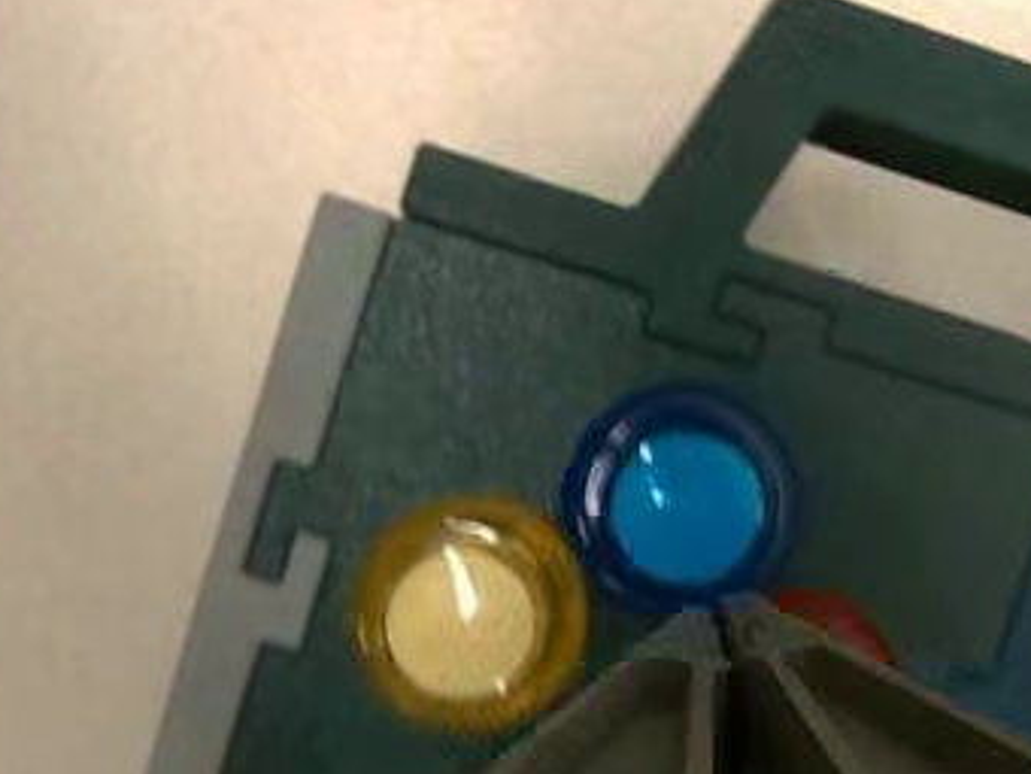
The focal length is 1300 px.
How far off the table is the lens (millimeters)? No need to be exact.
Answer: 265 millimetres
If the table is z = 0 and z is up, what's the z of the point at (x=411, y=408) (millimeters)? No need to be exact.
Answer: 87 millimetres
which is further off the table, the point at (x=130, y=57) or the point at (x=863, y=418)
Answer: the point at (x=863, y=418)
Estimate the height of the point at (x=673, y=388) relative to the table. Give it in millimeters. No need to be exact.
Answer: 89 millimetres
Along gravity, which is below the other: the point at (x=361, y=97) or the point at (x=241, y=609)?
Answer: the point at (x=361, y=97)
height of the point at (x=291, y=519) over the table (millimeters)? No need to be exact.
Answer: 87 millimetres
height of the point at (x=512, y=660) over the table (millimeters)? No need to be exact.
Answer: 95 millimetres
